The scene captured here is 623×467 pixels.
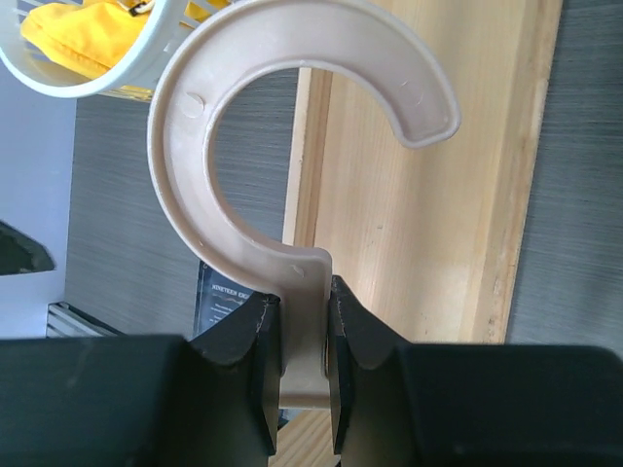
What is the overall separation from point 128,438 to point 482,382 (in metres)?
0.029

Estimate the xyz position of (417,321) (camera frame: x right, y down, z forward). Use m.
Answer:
(0.112, 0.095, 0.410)

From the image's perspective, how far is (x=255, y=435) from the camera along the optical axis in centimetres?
7.2

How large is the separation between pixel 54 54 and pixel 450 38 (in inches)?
19.11

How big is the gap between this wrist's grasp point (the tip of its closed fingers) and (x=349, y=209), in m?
0.299

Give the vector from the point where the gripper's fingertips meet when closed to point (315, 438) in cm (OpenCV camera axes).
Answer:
(0.5, 14.1, 14.4)

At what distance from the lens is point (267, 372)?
2.97 inches

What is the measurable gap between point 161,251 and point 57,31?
32.5cm

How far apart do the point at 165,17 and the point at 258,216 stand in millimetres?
247

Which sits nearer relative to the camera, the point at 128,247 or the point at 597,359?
the point at 597,359

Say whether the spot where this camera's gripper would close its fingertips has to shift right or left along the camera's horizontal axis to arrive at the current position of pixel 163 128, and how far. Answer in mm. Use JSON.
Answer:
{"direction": "left", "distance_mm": 36}

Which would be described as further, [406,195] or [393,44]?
[406,195]

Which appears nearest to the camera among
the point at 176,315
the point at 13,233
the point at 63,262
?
the point at 13,233

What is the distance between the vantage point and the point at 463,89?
37.5cm

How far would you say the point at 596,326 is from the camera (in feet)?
1.099

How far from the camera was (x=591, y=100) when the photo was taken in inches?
12.91

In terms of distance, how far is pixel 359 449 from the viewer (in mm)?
61

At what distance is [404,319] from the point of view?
1.367 ft

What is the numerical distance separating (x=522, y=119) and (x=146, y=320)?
0.609 m

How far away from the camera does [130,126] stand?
0.634m

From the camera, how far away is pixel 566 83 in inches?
13.25

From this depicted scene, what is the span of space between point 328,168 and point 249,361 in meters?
0.401

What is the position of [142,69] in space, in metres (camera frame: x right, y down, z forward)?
(-0.183, -0.176, 0.406)

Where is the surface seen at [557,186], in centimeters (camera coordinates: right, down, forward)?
(22.2, -4.3, 34.4)

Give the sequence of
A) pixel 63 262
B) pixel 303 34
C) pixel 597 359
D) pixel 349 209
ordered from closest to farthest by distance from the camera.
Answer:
pixel 597 359 → pixel 303 34 → pixel 349 209 → pixel 63 262

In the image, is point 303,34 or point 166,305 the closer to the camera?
point 303,34

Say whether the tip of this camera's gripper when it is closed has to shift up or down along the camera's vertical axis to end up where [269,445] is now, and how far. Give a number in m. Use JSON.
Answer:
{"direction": "down", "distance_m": 0.029}
